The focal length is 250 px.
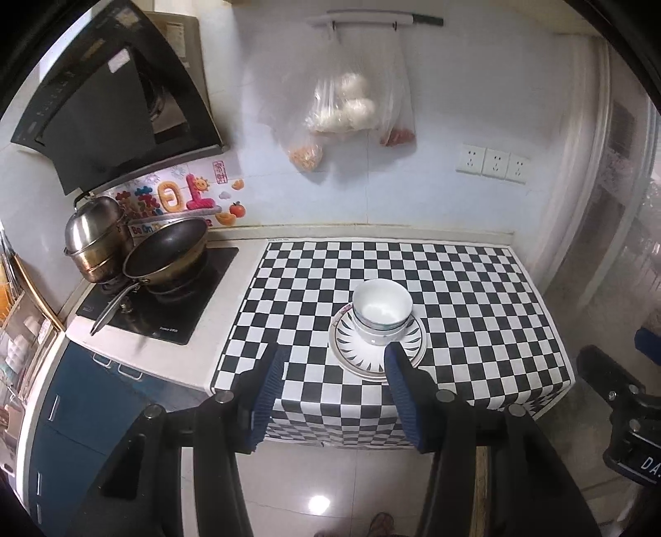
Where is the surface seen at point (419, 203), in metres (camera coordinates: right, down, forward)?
(0.263, -0.223, 0.693)

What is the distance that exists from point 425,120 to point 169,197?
34.48 inches

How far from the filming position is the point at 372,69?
1.367 ft

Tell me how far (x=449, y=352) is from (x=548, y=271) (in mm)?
502

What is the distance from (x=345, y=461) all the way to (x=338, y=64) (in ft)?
4.442

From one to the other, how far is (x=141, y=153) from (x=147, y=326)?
18.19 inches

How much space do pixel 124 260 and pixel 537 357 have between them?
1286 mm

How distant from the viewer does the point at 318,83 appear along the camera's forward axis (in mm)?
426

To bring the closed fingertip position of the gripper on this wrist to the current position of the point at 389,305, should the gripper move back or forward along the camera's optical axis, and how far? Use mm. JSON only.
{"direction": "forward", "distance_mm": 312}

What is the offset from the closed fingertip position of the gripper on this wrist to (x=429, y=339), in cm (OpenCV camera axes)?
(21.1, 9.7, 37.3)

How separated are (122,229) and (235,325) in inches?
22.95

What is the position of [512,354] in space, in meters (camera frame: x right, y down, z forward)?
(0.411, 0.173, 0.442)

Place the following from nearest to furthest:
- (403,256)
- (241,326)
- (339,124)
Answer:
1. (339,124)
2. (241,326)
3. (403,256)

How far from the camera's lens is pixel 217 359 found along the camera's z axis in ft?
1.634

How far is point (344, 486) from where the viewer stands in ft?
2.630

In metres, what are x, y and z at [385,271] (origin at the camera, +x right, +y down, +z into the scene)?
(0.145, -0.019, 0.668)

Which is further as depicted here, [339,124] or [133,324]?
[133,324]

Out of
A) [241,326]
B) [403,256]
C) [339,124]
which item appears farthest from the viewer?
[403,256]

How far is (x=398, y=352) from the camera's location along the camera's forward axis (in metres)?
0.109

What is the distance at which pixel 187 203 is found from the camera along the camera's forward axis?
30.34 inches

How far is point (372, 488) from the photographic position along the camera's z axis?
78.5 cm

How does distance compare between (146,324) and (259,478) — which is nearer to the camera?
(146,324)

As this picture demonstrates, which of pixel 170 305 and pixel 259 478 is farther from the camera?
pixel 259 478

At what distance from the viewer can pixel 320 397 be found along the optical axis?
0.429m

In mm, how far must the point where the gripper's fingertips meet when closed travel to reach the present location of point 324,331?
421

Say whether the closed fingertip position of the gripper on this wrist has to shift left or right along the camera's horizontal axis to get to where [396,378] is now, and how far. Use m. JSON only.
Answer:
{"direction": "right", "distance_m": 0.028}

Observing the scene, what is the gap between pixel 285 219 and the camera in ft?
2.599
